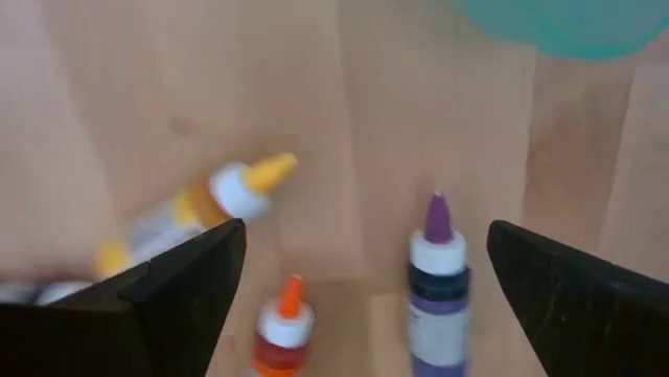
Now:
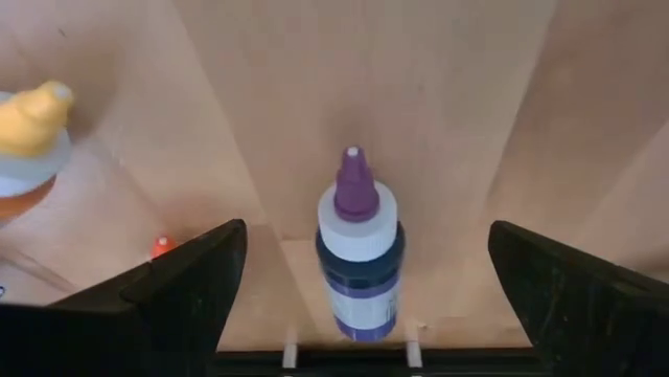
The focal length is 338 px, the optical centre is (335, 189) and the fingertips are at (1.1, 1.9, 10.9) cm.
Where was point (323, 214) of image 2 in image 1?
[415, 239]
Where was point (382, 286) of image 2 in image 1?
[455, 303]
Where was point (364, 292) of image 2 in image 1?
[441, 307]
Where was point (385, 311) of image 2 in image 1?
[456, 343]
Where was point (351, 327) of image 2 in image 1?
[426, 362]
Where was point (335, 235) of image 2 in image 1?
[423, 249]
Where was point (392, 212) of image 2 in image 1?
[461, 244]
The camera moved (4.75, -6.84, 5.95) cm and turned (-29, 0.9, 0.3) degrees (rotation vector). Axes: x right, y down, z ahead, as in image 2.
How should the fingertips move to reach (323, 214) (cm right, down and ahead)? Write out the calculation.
In image 1: (415, 239)
Lens distortion: small
Corrected for the turn = (415, 239) rotated by (29, -0.9, -0.3) degrees = (413, 62)
Disparity in y = 62 − 214 = -152 px
Pixels from centre = 62 − 189 = -127 px
Depth = (focal length × move down − pixels from centre × move ahead) ÷ disparity = (338 × (-6.84) − (-127) × 5.95) ÷ (-152) = (-2311.92 − (-755.65)) ÷ (-152) = -1556.27 ÷ (-152) = 10.2 cm
Right of the camera = (x − centre x) × depth ÷ focal length = (323 − 335) × 10.2 ÷ 338 = -0.4 cm
Down from the camera = (y − centre y) × depth ÷ focal length = (214 − 189) × 10.2 ÷ 338 = 0.8 cm
From the fingertips = (right, down, depth) − fingertips = (-0.4, 0.8, 10.2) − (1.1, 1.9, 10.9) = (-1.5, -1.1, -0.7) cm
Between the fingers? maybe
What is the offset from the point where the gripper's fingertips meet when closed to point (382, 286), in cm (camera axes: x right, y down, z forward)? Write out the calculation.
In image 1: (455, 303)
Lens distortion: small
Corrected for the turn = (455, 303) rotated by (29, -0.9, -0.3) degrees = (445, 126)
Disparity in y = 126 − 286 = -160 px
Pixels from centre = 126 − 189 = -63 px
Depth = (focal length × move down − pixels from centre × move ahead) ÷ disparity = (338 × (-6.84) − (-63) × 5.95) ÷ (-160) = (-2311.92 − (-374.85)) ÷ (-160) = -1937.07 ÷ (-160) = 12.1 cm
Right of the camera = (x − centre x) × depth ÷ focal length = (382 − 335) × 12.1 ÷ 338 = 1.7 cm
Down from the camera = (y − centre y) × depth ÷ focal length = (286 − 189) × 12.1 ÷ 338 = 3.5 cm
From the fingertips = (right, down, depth) − fingertips = (1.7, 3.5, 12.1) − (1.1, 1.9, 10.9) = (0.6, 1.6, 1.2) cm
Between the fingers? no
